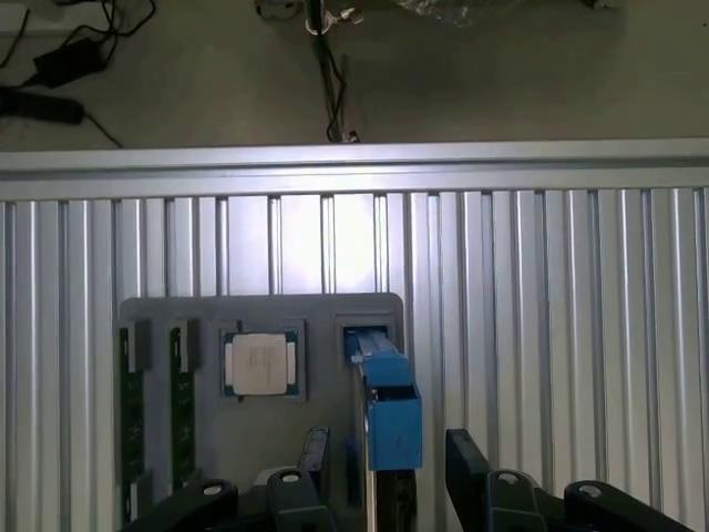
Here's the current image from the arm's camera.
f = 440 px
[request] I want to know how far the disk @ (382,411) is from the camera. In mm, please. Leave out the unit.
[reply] 159
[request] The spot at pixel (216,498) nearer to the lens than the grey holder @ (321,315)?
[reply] Yes
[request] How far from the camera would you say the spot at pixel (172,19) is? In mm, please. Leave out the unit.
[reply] 1184
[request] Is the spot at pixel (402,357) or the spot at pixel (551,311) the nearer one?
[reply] spot at pixel (402,357)
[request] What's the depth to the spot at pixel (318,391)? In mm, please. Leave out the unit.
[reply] 310
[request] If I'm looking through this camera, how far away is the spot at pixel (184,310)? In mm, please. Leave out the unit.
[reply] 311
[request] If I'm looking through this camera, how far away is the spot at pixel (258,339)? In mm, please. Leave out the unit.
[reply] 298
